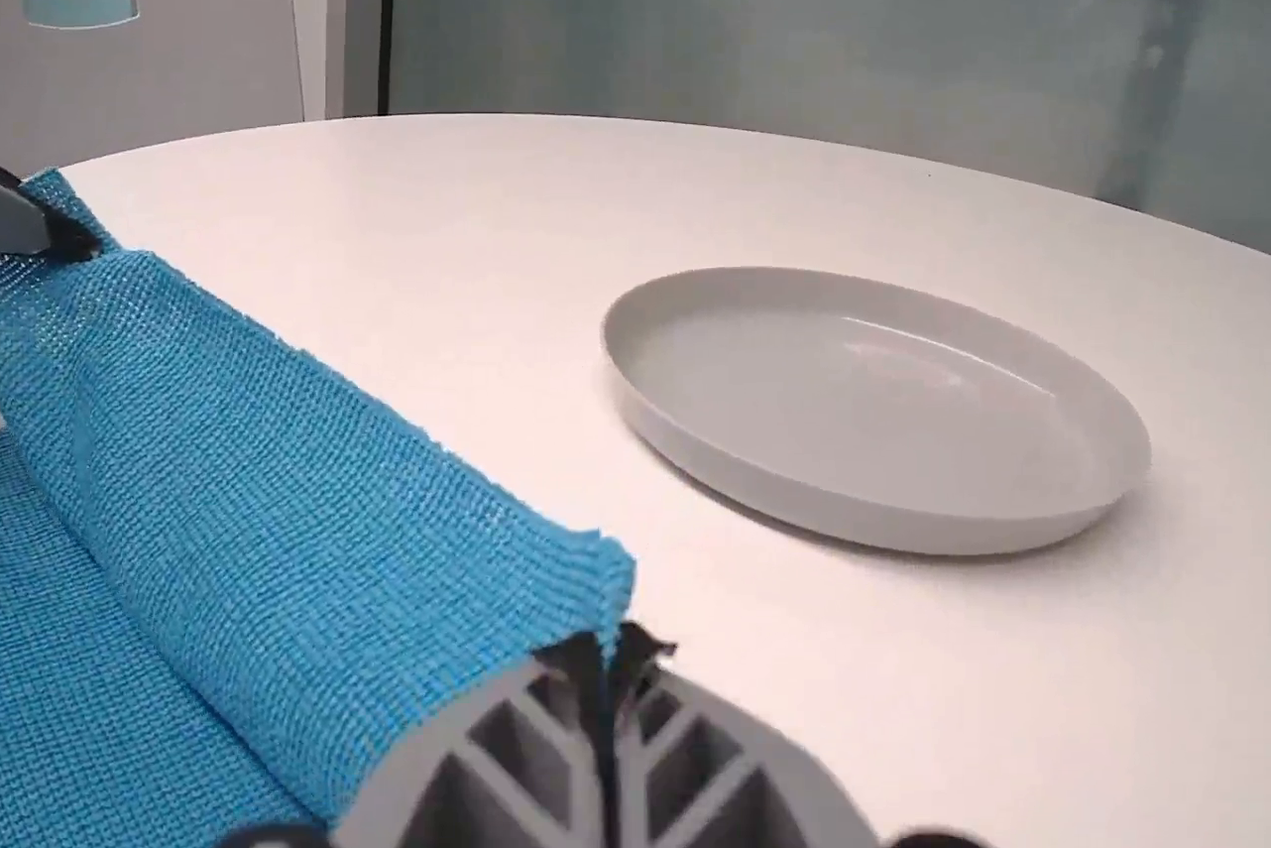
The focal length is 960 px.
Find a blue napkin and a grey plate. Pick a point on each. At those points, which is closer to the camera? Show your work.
Blue napkin: pixel (124, 627), depth: about 19.9 cm
Grey plate: pixel (882, 415), depth: about 33.6 cm
Compare the depths: 19.9 < 33.6
Closer to the camera: blue napkin
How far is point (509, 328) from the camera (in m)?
0.37
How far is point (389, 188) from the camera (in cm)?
51.9
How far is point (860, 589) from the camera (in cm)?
24.8
